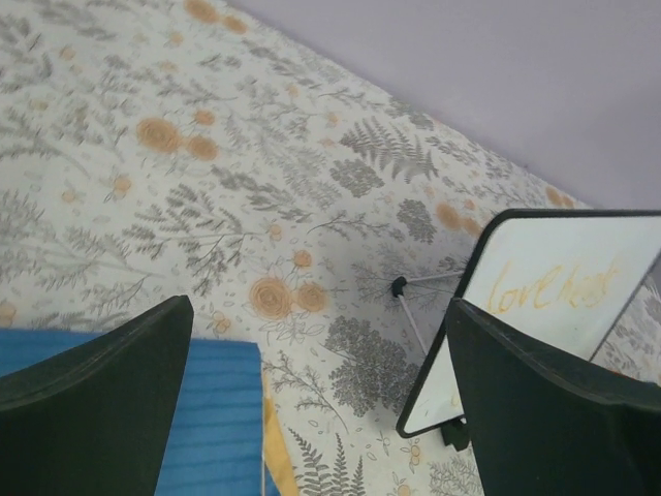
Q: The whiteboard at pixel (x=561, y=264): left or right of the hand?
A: right
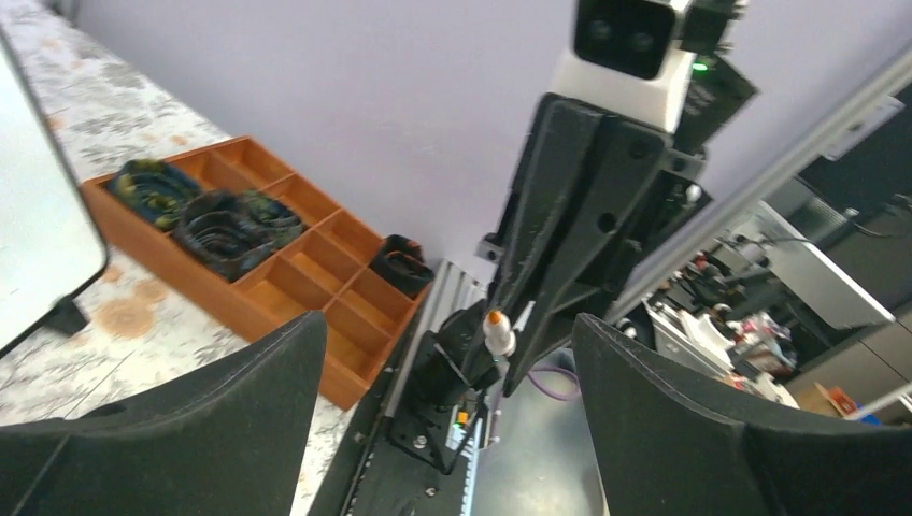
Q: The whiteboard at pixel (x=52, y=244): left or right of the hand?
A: left
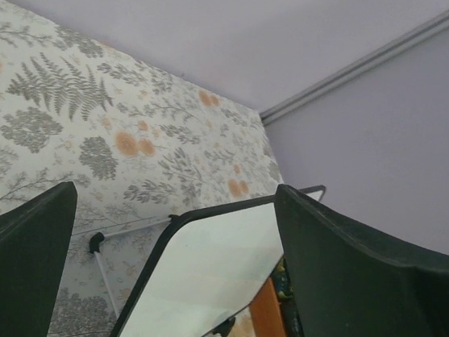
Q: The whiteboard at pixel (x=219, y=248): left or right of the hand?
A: right
